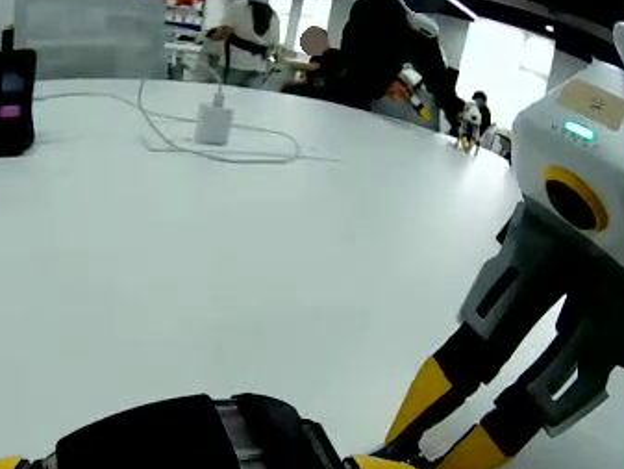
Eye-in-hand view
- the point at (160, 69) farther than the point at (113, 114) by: 50.8 centimeters
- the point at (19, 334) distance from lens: 16.0 centimeters
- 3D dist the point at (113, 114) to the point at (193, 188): 32.6 centimeters
